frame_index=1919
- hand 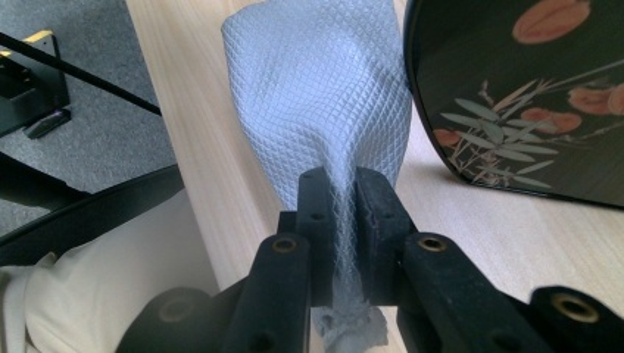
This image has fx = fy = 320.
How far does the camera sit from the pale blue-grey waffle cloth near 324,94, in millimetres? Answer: 102 mm
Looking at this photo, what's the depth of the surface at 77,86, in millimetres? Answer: 1069 mm
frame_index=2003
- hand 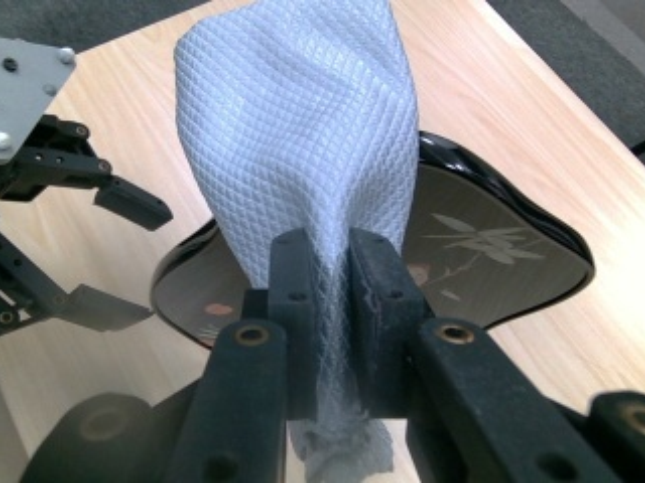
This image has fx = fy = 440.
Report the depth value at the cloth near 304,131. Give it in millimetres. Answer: 100 mm
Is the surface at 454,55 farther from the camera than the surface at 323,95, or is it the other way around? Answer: the surface at 454,55
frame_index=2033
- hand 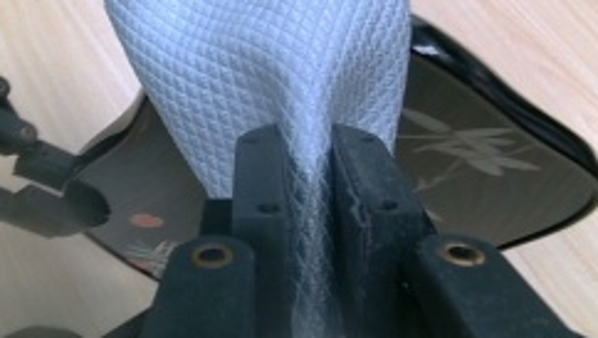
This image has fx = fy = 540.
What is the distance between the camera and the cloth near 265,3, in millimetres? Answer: 98 mm
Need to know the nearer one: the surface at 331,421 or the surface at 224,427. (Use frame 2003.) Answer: the surface at 224,427
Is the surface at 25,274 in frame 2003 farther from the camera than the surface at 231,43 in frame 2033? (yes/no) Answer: yes
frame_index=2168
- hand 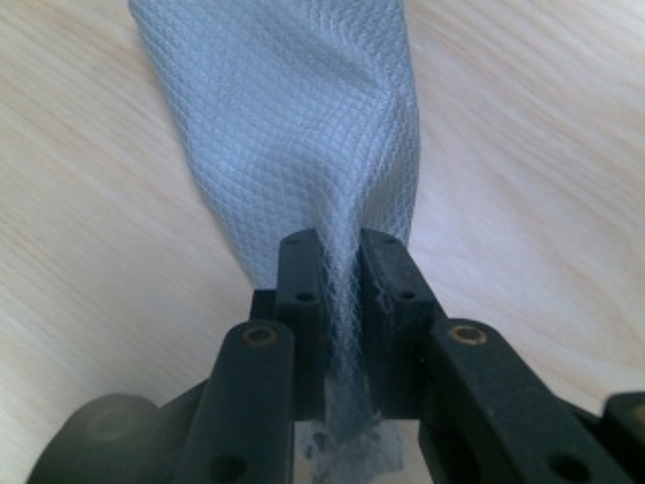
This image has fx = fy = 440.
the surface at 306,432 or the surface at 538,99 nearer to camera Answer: the surface at 306,432
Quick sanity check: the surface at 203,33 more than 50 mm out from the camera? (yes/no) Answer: yes
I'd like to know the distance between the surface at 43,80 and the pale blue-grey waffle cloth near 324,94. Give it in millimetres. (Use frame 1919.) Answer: 1332 mm
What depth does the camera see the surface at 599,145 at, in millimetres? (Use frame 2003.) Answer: 460 mm
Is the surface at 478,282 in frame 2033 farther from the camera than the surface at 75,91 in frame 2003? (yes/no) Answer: no
